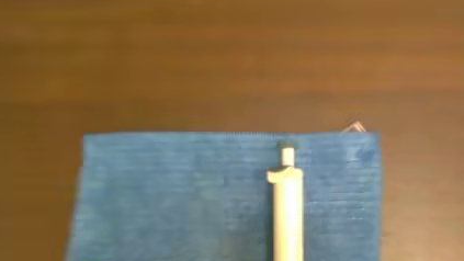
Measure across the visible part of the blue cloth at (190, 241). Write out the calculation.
Actual size: about 28.4 cm
Opposite edges: (70, 241), (378, 241)
Size in pixels = 378 - 70 = 308 px
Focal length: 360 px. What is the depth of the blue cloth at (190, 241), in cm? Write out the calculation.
Depth = focal length * actual size / size in pixels = 360 * 28.4 / 308 = 33.2 cm
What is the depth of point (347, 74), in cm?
35.4
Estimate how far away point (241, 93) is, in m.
0.35
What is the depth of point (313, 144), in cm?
33.5
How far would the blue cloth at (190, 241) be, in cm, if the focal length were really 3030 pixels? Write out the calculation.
Depth = focal length * actual size / size in pixels = 3030 * 28.4 / 308 = 279.4 cm
